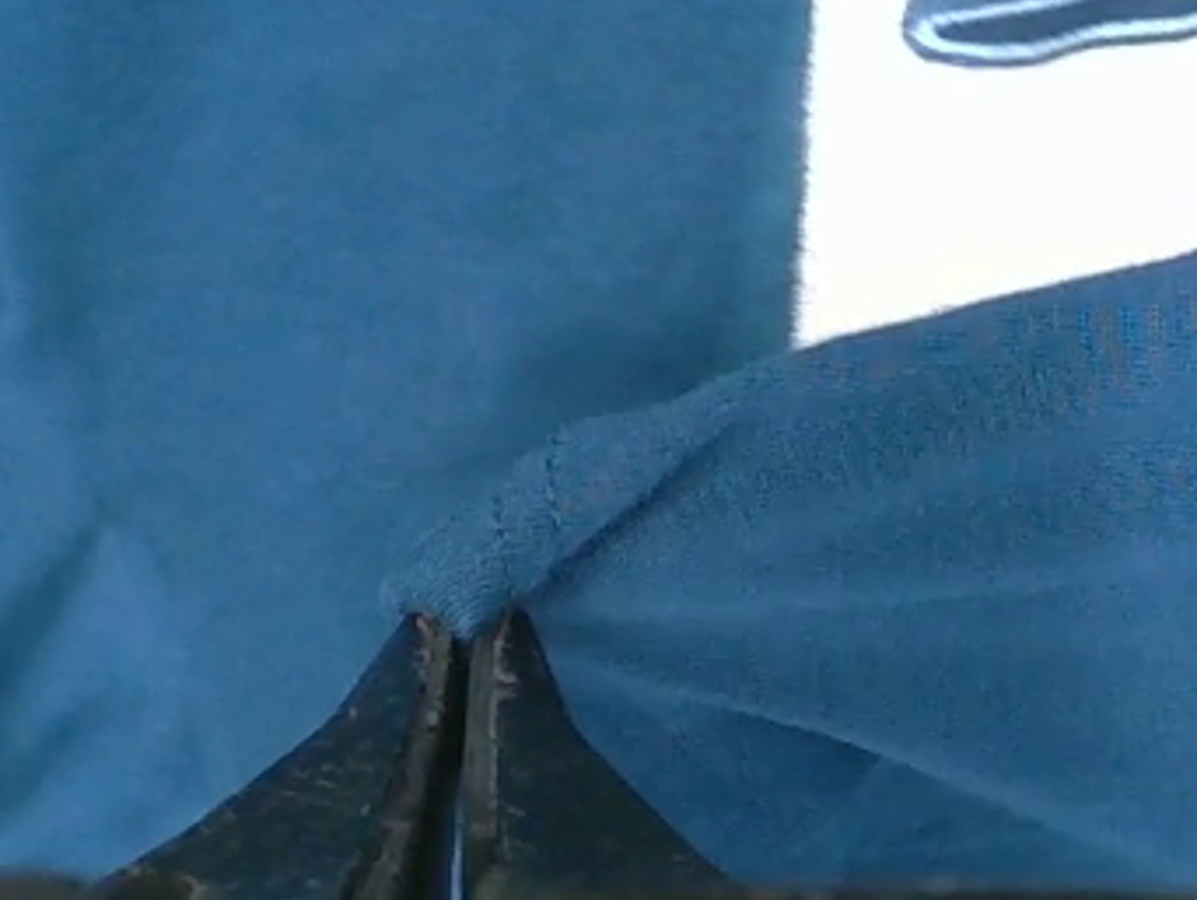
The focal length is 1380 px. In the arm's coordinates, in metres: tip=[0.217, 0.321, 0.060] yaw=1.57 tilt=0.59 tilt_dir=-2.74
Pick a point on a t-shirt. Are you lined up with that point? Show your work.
T-shirt: at (337, 288)
Spot straight below the gripper: (561, 503)
Offset right in the picture ≈ -0.031 m
Offset up in the picture ≈ 0.028 m
Picture right, in the arm's axes = (cos(yaw), sin(yaw)) = (cos(1.57), sin(1.57)) = (0.001, 1.000)
Picture up, in the arm's axes = (-sin(yaw), cos(yaw)) = (-1.000, 0.001)
Move = offset right × picture right + offset up × picture up = -0.031 × (0.001, 1.000) + 0.028 × (-1.000, 0.001) = (-0.028, -0.031) m
Goal = tip + move = (0.217, 0.321) + (-0.028, -0.031) = (0.189, 0.290) m
Distance to move = √((-0.028)² + (-0.031)²) = 0.042 m
Lined up (within 0.02 m)? 0.042 ≥ 0.02, so no
